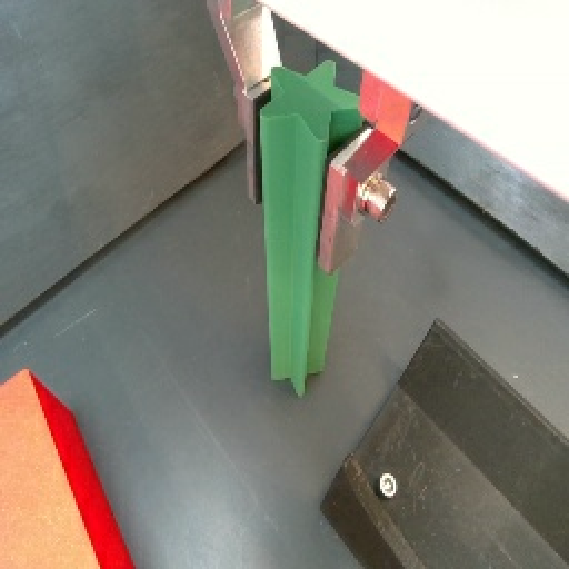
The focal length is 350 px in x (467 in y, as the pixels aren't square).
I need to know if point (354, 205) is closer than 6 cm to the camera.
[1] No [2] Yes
1
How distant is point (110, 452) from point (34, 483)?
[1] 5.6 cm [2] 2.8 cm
1
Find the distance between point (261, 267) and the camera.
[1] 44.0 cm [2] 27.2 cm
2
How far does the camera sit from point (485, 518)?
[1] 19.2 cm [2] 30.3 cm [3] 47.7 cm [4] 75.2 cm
1
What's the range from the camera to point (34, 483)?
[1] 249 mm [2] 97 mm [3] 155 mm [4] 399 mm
3
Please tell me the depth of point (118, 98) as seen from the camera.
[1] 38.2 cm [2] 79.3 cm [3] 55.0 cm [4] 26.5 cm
4
